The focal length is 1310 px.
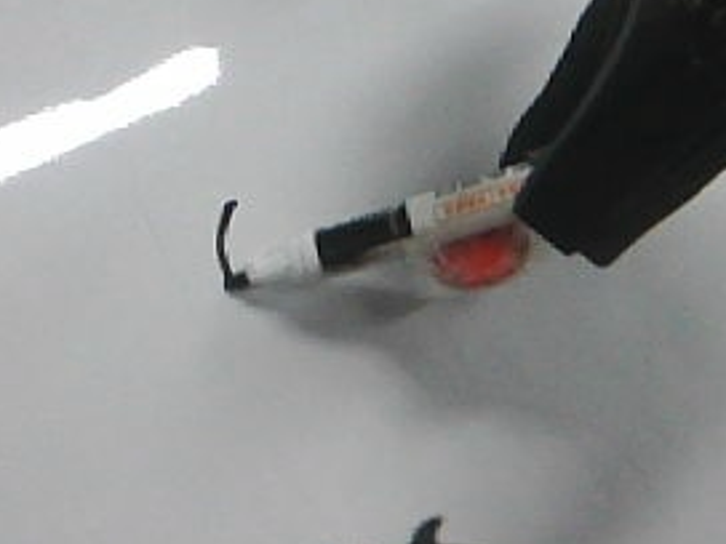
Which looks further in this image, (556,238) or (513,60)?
(513,60)

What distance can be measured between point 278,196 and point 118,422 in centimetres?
8.1

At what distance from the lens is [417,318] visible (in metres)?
0.404

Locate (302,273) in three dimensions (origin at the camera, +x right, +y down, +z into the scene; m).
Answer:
(-0.018, 0.000, 0.386)

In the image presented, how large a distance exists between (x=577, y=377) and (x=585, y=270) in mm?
35

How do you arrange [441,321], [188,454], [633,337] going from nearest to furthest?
[188,454], [441,321], [633,337]

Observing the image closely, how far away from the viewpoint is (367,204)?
401mm

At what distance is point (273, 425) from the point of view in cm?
38.4

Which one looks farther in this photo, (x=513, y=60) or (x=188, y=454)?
(x=513, y=60)

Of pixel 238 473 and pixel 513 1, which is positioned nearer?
pixel 238 473

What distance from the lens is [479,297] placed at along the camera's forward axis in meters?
0.413

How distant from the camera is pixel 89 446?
36.2cm

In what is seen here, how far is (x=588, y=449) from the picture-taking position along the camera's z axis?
42.5cm

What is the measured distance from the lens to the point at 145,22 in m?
0.377

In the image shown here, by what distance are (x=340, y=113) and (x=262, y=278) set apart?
5.7 centimetres

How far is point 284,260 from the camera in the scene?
1.266 ft

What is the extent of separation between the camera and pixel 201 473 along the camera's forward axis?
0.374 m

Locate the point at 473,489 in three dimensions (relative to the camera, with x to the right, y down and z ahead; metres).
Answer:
(0.035, 0.069, 0.409)

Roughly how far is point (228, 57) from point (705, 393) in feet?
0.644

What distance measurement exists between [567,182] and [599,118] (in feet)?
0.067

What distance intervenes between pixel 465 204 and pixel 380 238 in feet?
0.085

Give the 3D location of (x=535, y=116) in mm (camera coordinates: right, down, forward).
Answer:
(48, -43, 364)

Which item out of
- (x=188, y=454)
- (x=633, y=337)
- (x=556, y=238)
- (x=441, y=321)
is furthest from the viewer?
(x=633, y=337)
